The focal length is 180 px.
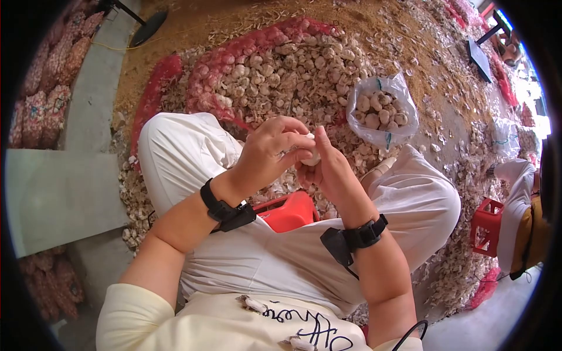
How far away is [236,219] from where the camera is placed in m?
0.308

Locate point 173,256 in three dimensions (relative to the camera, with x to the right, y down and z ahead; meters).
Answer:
(-0.188, 0.136, 0.256)

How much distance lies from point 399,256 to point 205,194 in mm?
329

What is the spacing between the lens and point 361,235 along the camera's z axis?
9.57 inches

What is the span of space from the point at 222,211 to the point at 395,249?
11.19 inches

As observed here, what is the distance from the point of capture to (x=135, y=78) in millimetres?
814

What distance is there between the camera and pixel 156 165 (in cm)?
31.3

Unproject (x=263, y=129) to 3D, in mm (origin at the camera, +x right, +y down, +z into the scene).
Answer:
(-23, -69, 245)

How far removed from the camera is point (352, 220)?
0.257m

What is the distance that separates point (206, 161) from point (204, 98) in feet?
1.108

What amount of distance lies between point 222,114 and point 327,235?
0.605 m

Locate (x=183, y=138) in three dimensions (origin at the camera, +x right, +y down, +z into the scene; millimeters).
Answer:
(-219, -93, 362)

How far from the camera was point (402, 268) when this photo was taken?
20.9cm

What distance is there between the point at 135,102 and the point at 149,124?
0.929 metres

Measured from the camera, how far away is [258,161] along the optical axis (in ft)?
0.799

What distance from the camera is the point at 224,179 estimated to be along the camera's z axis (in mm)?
273

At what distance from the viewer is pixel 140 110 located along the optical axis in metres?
0.786

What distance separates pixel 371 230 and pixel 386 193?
0.496 feet
